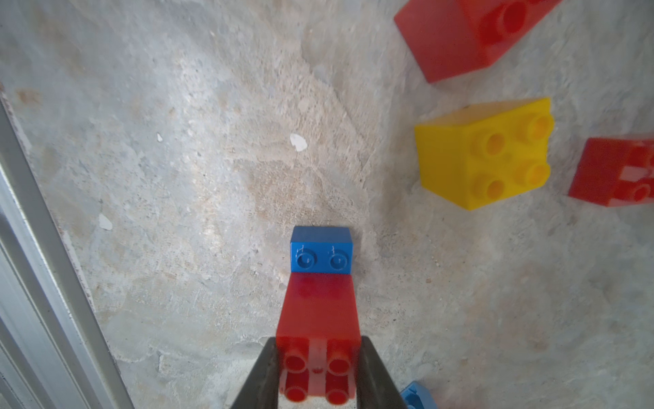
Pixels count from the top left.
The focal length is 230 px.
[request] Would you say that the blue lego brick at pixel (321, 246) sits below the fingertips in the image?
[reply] no
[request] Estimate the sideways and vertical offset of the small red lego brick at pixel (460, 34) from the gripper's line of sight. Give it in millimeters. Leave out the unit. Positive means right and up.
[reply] [48, 104]
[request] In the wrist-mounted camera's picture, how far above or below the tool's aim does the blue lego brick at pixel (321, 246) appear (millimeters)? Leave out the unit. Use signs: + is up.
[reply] 23
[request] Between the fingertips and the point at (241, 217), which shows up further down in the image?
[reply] the fingertips
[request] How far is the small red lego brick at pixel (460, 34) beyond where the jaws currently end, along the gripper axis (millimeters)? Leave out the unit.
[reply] 34
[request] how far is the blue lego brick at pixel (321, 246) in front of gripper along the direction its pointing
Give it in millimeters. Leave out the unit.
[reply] 34
